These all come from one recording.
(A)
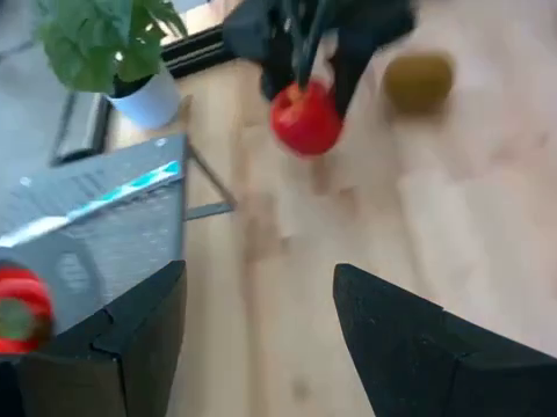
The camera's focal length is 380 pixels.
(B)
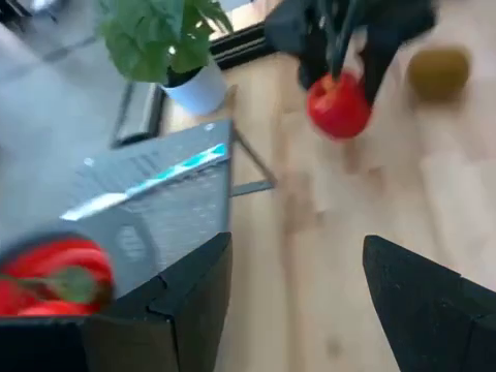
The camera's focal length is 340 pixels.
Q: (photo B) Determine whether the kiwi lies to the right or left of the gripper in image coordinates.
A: Right
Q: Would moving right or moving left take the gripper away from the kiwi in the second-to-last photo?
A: Left
